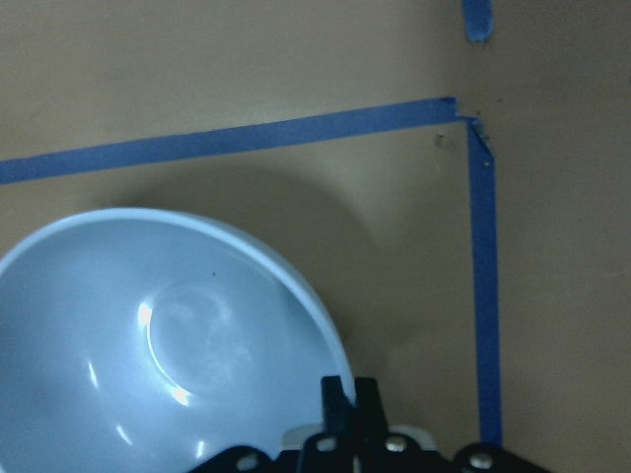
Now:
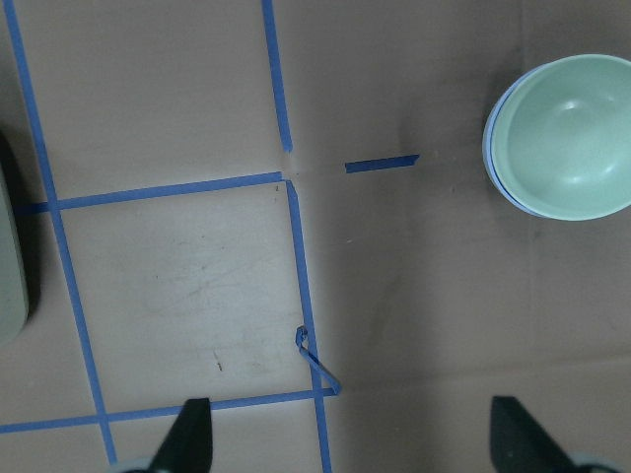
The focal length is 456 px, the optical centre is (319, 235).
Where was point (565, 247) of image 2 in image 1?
out of view
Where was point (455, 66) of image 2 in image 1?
out of view
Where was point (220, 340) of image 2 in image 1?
out of view
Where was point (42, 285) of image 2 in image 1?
out of view
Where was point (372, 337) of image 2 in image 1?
out of view
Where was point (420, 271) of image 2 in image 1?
out of view
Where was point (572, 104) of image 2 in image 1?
out of view
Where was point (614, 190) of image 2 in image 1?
out of view
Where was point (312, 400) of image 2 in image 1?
out of view
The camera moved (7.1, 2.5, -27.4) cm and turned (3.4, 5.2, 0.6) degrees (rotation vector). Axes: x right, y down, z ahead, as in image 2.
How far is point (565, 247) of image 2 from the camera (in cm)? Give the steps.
In image 1: out of view, so can't triangulate
Depth by eye: about 47.5 cm
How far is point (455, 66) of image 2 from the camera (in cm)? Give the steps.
In image 1: out of view, so can't triangulate
Depth by eye: about 44.0 cm
